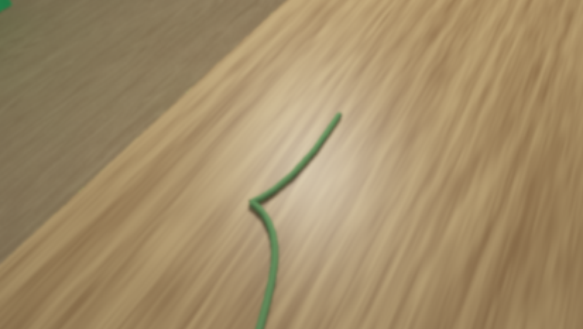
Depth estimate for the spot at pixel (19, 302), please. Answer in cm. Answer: 20.2 cm.
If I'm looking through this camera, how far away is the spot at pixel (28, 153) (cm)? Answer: 104.4 cm.
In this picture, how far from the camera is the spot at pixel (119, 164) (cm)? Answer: 25.0 cm.
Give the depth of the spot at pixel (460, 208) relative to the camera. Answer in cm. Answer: 23.6 cm.
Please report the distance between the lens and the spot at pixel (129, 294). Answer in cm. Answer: 20.5 cm.
